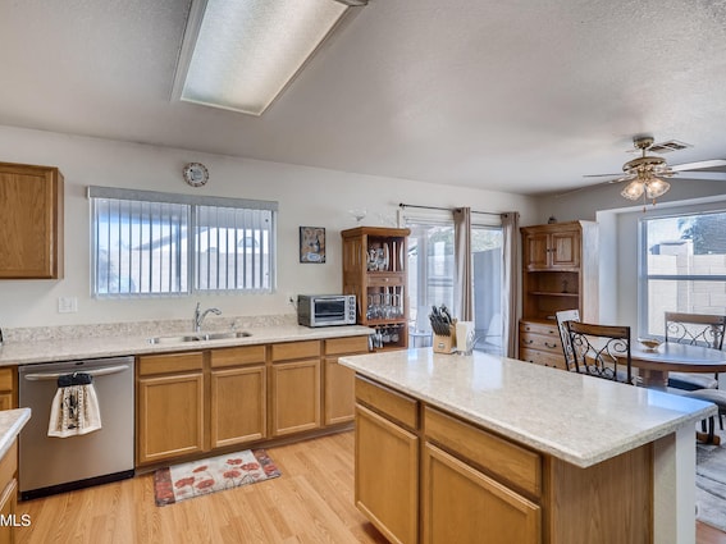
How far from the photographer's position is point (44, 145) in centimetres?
292

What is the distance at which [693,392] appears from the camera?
11.0 ft

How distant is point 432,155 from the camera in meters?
3.74

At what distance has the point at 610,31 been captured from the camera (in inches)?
71.3

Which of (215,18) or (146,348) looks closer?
(215,18)

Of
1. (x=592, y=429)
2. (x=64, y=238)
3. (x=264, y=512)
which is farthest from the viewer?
(x=64, y=238)

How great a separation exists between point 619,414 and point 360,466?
4.32 ft

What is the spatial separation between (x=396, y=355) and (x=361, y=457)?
2.02 feet

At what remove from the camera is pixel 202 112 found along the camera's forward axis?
2.60m

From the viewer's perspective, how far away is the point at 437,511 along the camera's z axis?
5.48 feet

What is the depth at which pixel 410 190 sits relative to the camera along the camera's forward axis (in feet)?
15.7

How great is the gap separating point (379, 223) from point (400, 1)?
9.86ft

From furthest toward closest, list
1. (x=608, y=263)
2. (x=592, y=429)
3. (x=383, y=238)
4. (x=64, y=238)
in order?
1. (x=608, y=263)
2. (x=383, y=238)
3. (x=64, y=238)
4. (x=592, y=429)

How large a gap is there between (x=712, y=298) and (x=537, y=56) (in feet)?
13.5

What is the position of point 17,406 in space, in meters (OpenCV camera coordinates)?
(-2.14, 0.83, 2.33)

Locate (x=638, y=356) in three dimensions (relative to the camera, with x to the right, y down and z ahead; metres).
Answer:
(2.12, 0.65, 3.15)

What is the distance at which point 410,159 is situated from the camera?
3865 millimetres

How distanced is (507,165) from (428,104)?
1894 millimetres

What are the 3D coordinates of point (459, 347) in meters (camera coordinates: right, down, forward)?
(0.58, 0.46, 2.42)

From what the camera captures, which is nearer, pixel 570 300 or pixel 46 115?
pixel 46 115

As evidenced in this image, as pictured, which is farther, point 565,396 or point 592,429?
point 565,396

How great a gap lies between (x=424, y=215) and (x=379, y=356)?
281 centimetres

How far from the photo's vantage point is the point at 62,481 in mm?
2466
